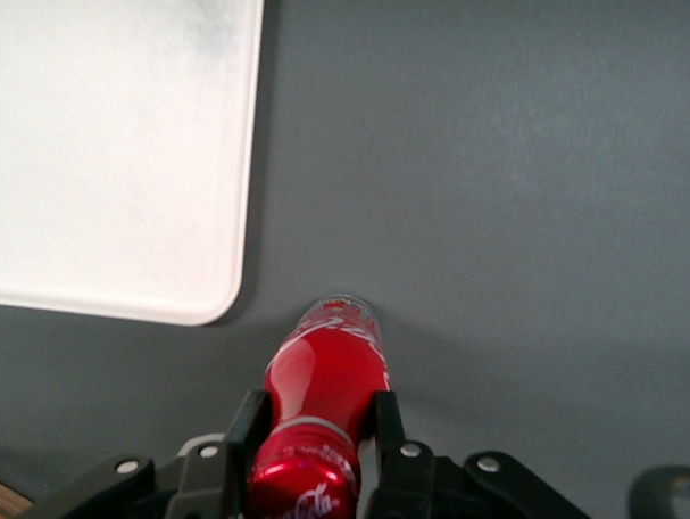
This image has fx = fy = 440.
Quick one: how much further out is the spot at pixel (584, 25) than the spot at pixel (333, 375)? 11.2 cm
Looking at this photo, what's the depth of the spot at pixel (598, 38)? 26.8 cm
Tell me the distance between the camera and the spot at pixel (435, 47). 27.1 cm
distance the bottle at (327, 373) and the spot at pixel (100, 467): 7.5 cm
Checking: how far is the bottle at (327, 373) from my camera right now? 15.5 cm
